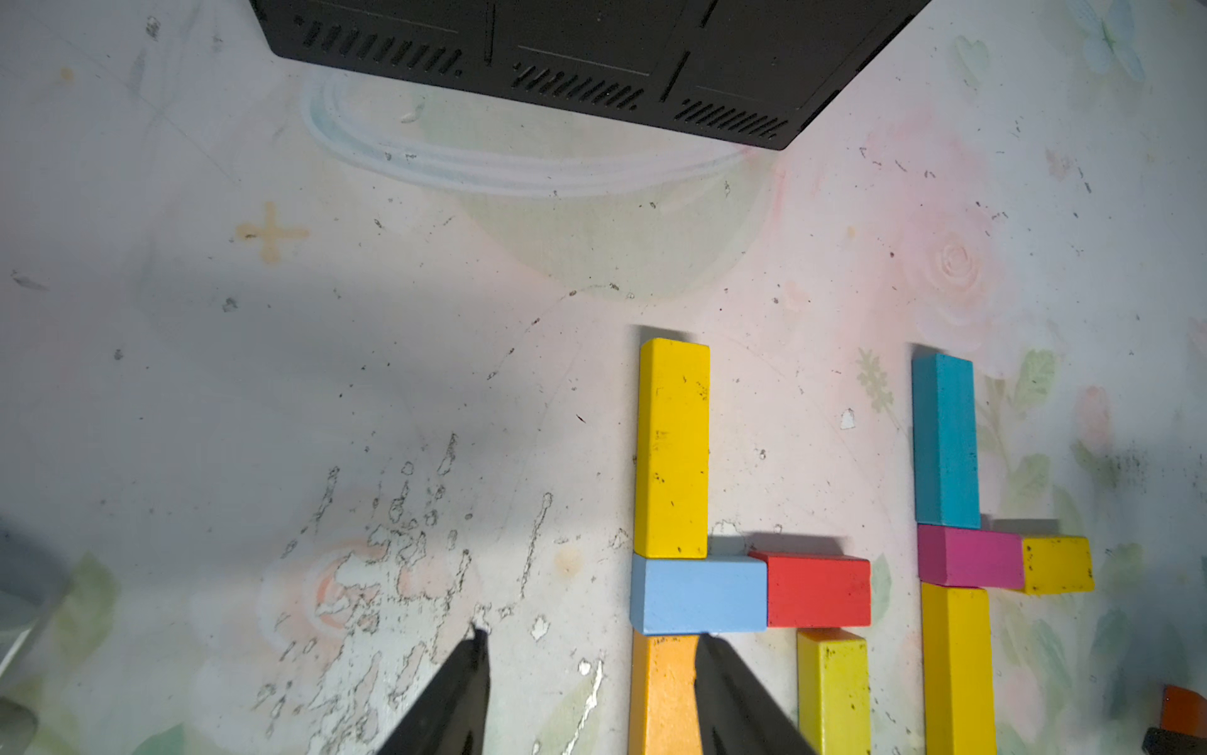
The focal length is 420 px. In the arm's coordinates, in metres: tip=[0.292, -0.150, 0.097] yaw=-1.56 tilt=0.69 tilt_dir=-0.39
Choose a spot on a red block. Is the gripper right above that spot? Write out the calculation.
Red block: pixel (819, 588)
Where the gripper would land: (530, 556)
Gap right in the image ≈ 0.135 m
Gap up in the image ≈ -0.018 m
Image right, in the arm's axes = (cos(yaw), sin(yaw)) = (cos(-1.56), sin(-1.56)) = (0.011, -1.000)
Image up, in the arm's axes = (-sin(yaw), cos(yaw)) = (1.000, 0.011)
Move = gap right × image right + gap up × image up = 0.135 × (0.011, -1.000) + (-0.018) × (1.000, 0.011) = (-0.017, -0.135) m
New position = tip + move = (0.292, -0.150) + (-0.017, -0.135) = (0.275, -0.285) m
Distance to move = √((-0.017)² + (-0.135)²) = 0.136 m
Lined up (within 0.02 m)? 0.136 ≥ 0.02, so no
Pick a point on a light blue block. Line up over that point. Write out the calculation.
Light blue block: pixel (945, 491)
Where the gripper would land: (530, 556)
Gap right in the image ≈ 0.221 m
Gap up in the image ≈ 0.022 m
Image right, in the arm's axes = (cos(yaw), sin(yaw)) = (cos(-1.56), sin(-1.56)) = (0.011, -1.000)
Image up, in the arm's axes = (-sin(yaw), cos(yaw)) = (1.000, 0.011)
Move = gap right × image right + gap up × image up = 0.221 × (0.011, -1.000) + 0.022 × (1.000, 0.011) = (0.024, -0.221) m
New position = tip + move = (0.292, -0.150) + (0.024, -0.221) = (0.316, -0.371) m
Distance to move = √(0.024² + (-0.221)²) = 0.222 m
Lined up to begin with (within 0.02 m)? 0.222 ≥ 0.02, so no
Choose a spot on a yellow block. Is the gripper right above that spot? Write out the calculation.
Yellow block: pixel (672, 402)
Where the gripper would land: (530, 556)
Gap right in the image ≈ 0.060 m
Gap up in the image ≈ 0.061 m
Image right, in the arm's axes = (cos(yaw), sin(yaw)) = (cos(-1.56), sin(-1.56)) = (0.011, -1.000)
Image up, in the arm's axes = (-sin(yaw), cos(yaw)) = (1.000, 0.011)
Move = gap right × image right + gap up × image up = 0.060 × (0.011, -1.000) + 0.061 × (1.000, 0.011) = (0.062, -0.059) m
New position = tip + move = (0.292, -0.150) + (0.062, -0.059) = (0.354, -0.209) m
Distance to move = √(0.062² + (-0.059)²) = 0.086 m
Lined up (within 0.02 m)? 0.086 ≥ 0.02, so no
